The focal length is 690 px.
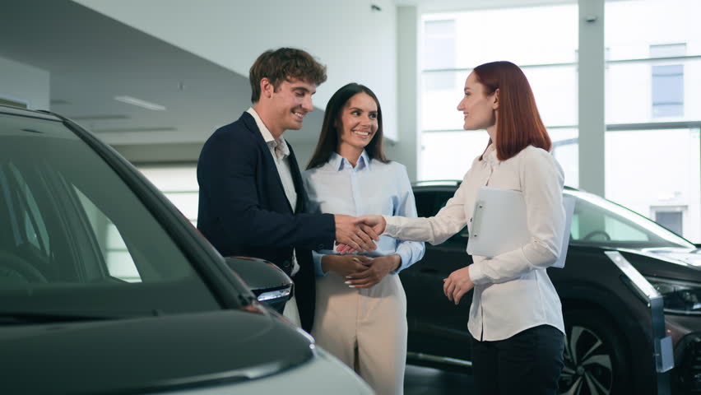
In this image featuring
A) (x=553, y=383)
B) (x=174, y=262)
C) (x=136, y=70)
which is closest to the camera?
(x=174, y=262)

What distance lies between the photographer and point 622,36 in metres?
11.9

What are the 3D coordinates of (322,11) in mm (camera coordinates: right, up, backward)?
(-335, 2192, -8188)

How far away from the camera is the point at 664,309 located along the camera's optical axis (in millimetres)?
3363

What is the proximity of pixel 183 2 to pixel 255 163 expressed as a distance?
3.72m

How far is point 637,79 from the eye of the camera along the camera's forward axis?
11.8m

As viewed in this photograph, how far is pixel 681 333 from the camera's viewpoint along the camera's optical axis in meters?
3.29

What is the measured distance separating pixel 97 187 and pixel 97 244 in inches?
9.7

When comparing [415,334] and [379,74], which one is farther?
[379,74]

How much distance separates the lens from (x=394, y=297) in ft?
7.28

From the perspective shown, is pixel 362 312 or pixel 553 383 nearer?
pixel 553 383

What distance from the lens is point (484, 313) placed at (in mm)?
1800

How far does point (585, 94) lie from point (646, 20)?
1.73m

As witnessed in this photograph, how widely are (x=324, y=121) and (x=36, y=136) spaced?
4.52 feet

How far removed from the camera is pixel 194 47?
5430 millimetres

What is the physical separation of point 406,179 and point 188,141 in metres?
11.1

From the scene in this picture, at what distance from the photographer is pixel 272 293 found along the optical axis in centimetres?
116

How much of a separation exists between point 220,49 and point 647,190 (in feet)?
28.1

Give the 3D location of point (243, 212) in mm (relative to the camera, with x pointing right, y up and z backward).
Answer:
(-273, -39, -1776)

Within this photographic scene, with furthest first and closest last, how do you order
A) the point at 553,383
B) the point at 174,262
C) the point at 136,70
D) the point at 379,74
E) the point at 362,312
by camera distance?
the point at 379,74 > the point at 136,70 > the point at 362,312 > the point at 553,383 > the point at 174,262

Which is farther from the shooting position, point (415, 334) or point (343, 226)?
point (415, 334)

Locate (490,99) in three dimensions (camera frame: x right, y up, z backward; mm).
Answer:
(373, 261, -1842)

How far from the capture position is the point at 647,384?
11.2 feet
